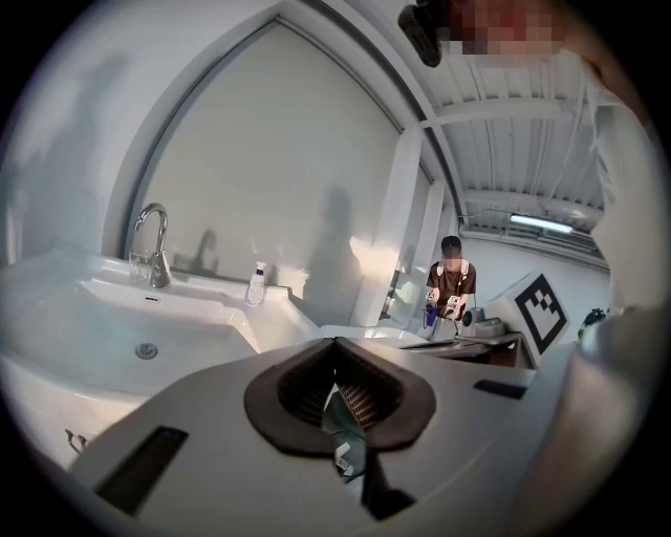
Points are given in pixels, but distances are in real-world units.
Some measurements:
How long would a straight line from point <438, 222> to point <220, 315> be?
About 240.3 cm.
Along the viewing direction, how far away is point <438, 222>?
About 187.3 cm.
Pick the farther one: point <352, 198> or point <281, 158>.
Point <352, 198>.
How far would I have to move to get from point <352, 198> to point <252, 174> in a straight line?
About 68.4 cm.
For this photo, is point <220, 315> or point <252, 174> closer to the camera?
Point <220, 315>.
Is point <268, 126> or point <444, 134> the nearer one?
Point <268, 126>.
